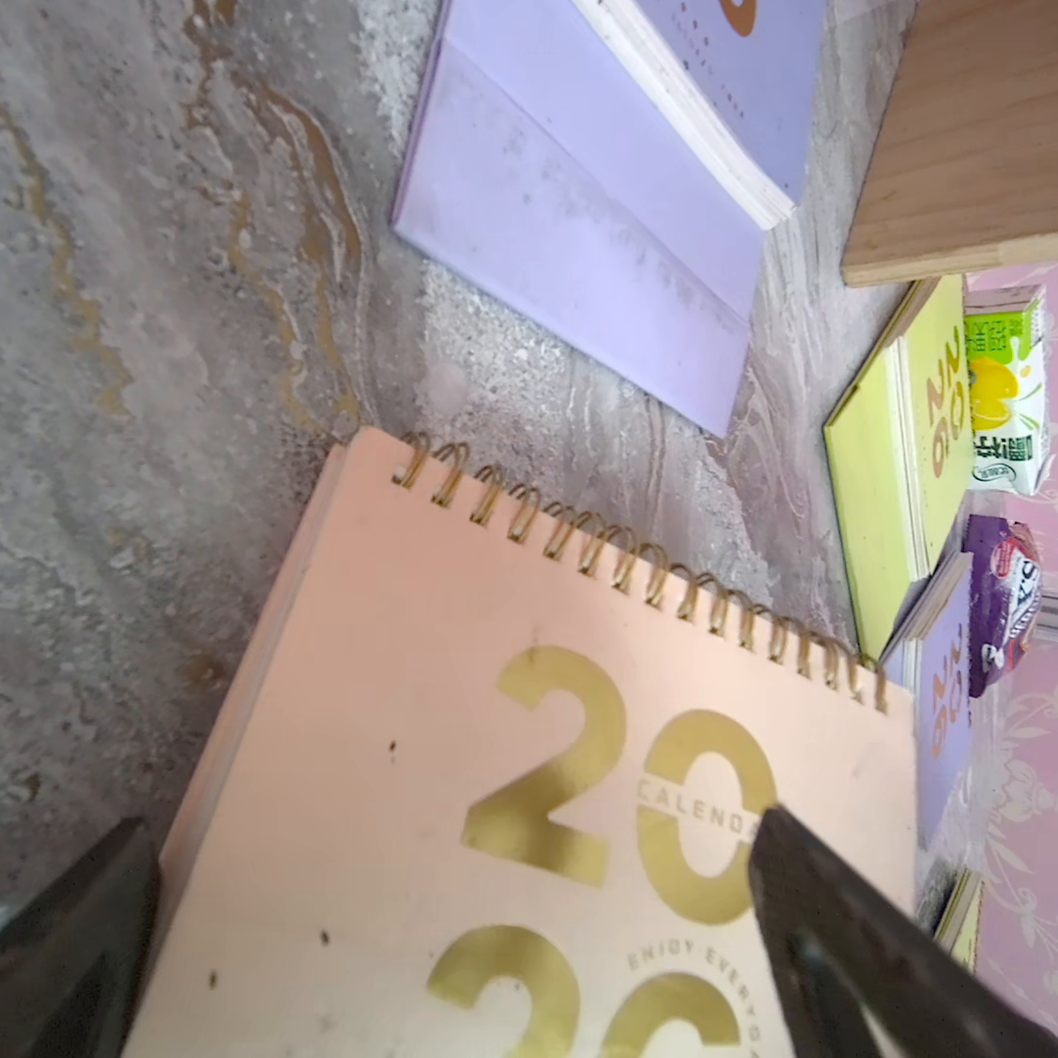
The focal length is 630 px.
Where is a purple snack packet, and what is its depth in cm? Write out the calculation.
Pixel: (1001, 544)
Endpoints: (1000, 518), (1005, 673)
Size in pixels = sqrt((1005 - 1000)^2 + (673 - 518)^2) = 155 px
Actual size: about 12.2 cm
Depth = focal length * actual size / size in pixels = 630 * 12.2 / 155 = 49.6 cm
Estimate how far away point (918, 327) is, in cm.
34.2
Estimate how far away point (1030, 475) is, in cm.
44.9
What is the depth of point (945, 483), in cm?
40.0
